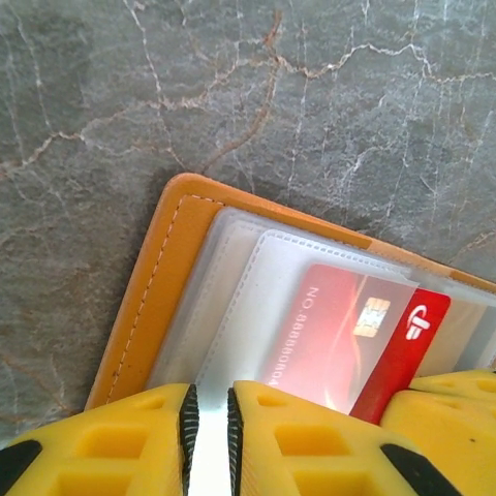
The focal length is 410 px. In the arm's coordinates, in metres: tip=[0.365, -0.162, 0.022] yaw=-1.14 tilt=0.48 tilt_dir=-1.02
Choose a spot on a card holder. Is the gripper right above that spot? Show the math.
Card holder: pixel (149, 300)
Going straight down, the gripper lands at: (208, 399)
Offset right in the picture ≈ -0.010 m
Offset up in the picture ≈ 0.027 m
Picture right, in the arm's axes = (cos(yaw), sin(yaw)) = (cos(-1.14), sin(-1.14)) = (0.418, -0.909)
Picture up, in the arm's axes = (-sin(yaw), cos(yaw)) = (0.909, 0.418)
Move = offset right × picture right + offset up × picture up = -0.010 × (0.418, -0.909) + 0.027 × (0.909, 0.418) = (0.020, 0.020) m
New position = tip + move = (0.365, -0.162) + (0.020, 0.020) = (0.385, -0.142) m
Length of the move = √(0.020² + 0.020²) = 0.028 m
Lined up (within 0.02 m)? 0.028 ≥ 0.02, so no
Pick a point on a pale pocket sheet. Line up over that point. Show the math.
Pale pocket sheet: pixel (239, 300)
Going straight down, the gripper lands at: (208, 399)
Offset right in the picture ≈ 0.009 m
Offset up in the picture ≈ 0.024 m
Picture right, in the arm's axes = (cos(yaw), sin(yaw)) = (cos(-1.14), sin(-1.14)) = (0.418, -0.909)
Picture up, in the arm's axes = (-sin(yaw), cos(yaw)) = (0.909, 0.418)
Move = offset right × picture right + offset up × picture up = 0.009 × (0.418, -0.909) + 0.024 × (0.909, 0.418) = (0.026, 0.002) m
New position = tip + move = (0.365, -0.162) + (0.026, 0.002) = (0.391, -0.160) m
Length of the move = √(0.026² + 0.002²) = 0.026 m
Lined up already (within 0.02 m)? 0.026 ≥ 0.02, so no
